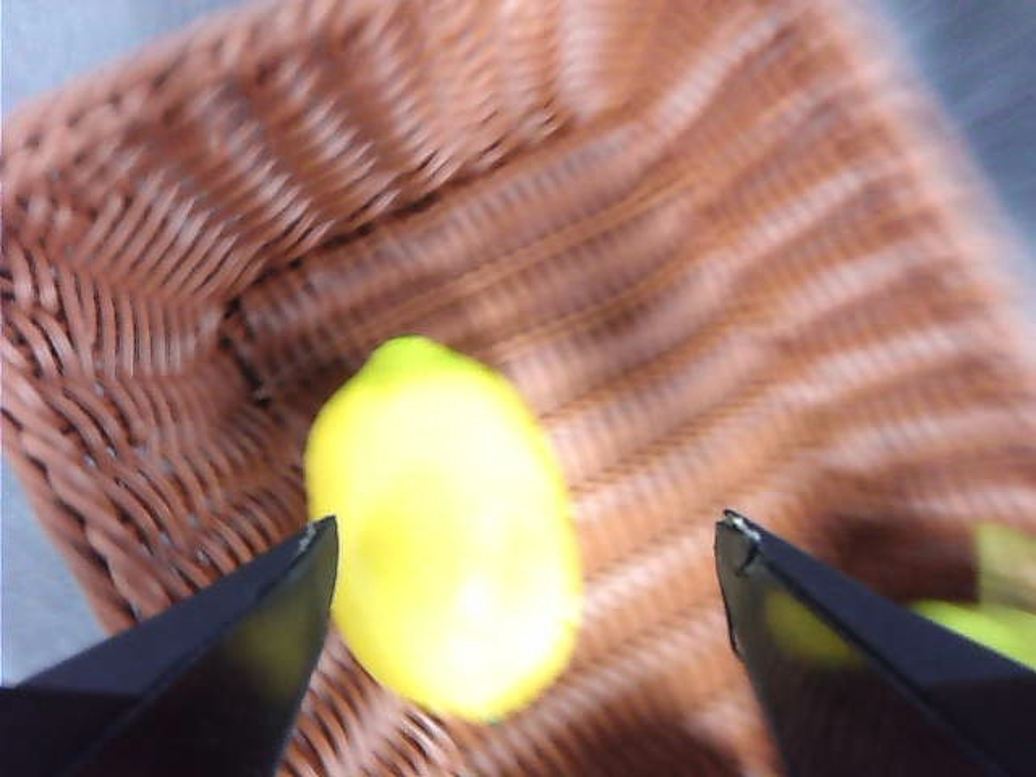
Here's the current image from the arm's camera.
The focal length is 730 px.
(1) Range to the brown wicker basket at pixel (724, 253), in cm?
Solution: 21.6 cm
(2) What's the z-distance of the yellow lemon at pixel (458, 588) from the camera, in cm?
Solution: 14.7 cm
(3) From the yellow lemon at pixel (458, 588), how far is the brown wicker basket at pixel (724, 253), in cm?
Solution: 12.7 cm
